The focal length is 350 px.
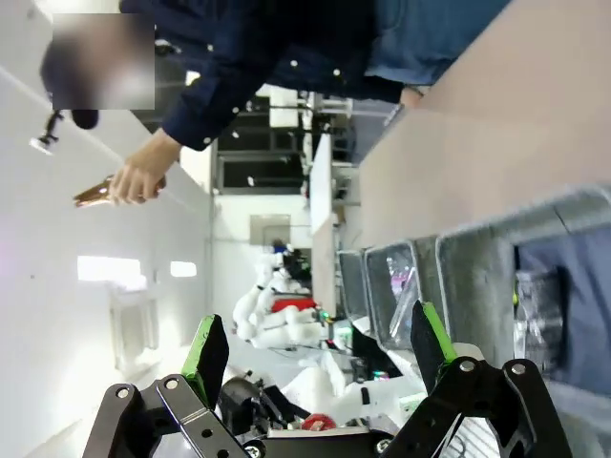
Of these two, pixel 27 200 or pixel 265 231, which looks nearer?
pixel 27 200

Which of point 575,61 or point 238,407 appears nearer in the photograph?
point 575,61

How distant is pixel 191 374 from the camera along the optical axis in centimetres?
10.5

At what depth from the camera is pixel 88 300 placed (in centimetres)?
226.6

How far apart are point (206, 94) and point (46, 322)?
6.715 ft

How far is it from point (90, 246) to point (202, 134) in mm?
2398

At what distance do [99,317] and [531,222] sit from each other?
9.509 ft

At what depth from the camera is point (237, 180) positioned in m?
5.97

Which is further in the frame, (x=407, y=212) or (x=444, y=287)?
(x=407, y=212)

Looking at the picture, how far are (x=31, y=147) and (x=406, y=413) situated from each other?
2368 mm

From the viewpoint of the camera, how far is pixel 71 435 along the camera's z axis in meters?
1.66

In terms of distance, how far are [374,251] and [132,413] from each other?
668 millimetres

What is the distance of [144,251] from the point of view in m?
3.47

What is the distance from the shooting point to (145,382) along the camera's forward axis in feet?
9.85

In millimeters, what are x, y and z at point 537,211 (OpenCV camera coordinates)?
(188, -20, 237)

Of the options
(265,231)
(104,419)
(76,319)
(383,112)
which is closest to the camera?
(104,419)

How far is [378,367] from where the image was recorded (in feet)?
8.13

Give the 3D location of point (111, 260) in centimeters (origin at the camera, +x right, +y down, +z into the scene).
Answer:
(-170.5, 21.7, 271.0)

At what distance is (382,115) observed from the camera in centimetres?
334.9

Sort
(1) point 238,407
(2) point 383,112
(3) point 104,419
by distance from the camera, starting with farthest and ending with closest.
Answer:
(2) point 383,112, (1) point 238,407, (3) point 104,419

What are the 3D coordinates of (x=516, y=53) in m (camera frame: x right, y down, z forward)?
(0.272, -0.236, 0.346)

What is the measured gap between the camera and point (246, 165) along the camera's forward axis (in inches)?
236.06

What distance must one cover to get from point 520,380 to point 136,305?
3.59 metres
